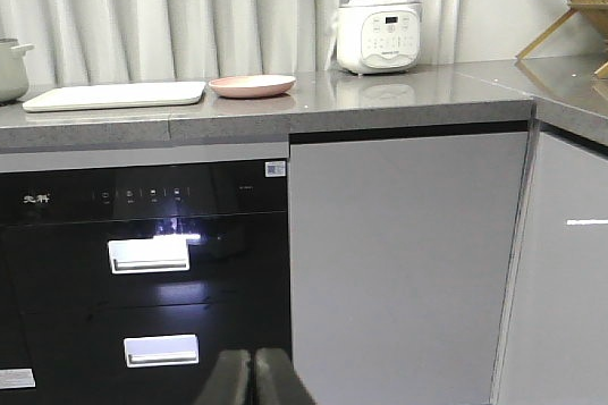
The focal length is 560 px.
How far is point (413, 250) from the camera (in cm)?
119.6
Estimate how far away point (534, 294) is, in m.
1.111
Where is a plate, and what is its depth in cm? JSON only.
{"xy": [266, 84], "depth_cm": 130.4}
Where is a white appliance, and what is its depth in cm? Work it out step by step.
Location: (379, 30)
Opposite edges: (337, 35), (420, 35)
Span in the image = 420 − 337 = 83 px
Actual span ≈ 21.2 cm
Depth = focal length × actual span ÷ span in the image = 560 × 21.2 ÷ 83 = 143.0 cm
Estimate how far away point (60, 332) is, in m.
1.269
